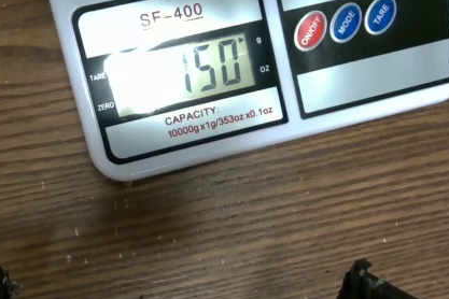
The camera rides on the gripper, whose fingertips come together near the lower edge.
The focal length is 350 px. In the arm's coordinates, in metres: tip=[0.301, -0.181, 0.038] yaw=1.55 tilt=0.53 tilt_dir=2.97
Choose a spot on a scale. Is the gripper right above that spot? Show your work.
Scale: pixel (230, 60)
Spot straight below the gripper: (168, 254)
Error right in the picture ≈ 0.020 m
Error up in the picture ≈ 0.073 m
Picture right, in the arm's axes = (cos(yaw), sin(yaw)) = (cos(1.55), sin(1.55)) = (0.021, 1.000)
Picture up, in the arm's axes = (-sin(yaw), cos(yaw)) = (-1.000, 0.021)
Move = error right × picture right + error up × picture up = 0.020 × (0.021, 1.000) + 0.073 × (-1.000, 0.021) = (-0.073, 0.022) m
New position = tip + move = (0.301, -0.181) + (-0.073, 0.022) = (0.228, -0.159) m
Length of the move = √((-0.073)² + 0.022²) = 0.076 m
Lined up (within 0.02 m)? 0.076 ≥ 0.02, so no
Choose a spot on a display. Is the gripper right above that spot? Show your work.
Display: pixel (178, 74)
Spot straight below the gripper: (168, 254)
Error right in the picture ≈ 0.001 m
Error up in the picture ≈ 0.068 m
Picture right, in the arm's axes = (cos(yaw), sin(yaw)) = (cos(1.55), sin(1.55)) = (0.021, 1.000)
Picture up, in the arm's axes = (-sin(yaw), cos(yaw)) = (-1.000, 0.021)
Move = error right × picture right + error up × picture up = 0.001 × (0.021, 1.000) + 0.068 × (-1.000, 0.021) = (-0.068, 0.002) m
New position = tip + move = (0.301, -0.181) + (-0.068, 0.002) = (0.233, -0.179) m
Length of the move = √((-0.068)² + 0.002²) = 0.068 m
Lined up (within 0.02 m)? 0.068 ≥ 0.02, so no
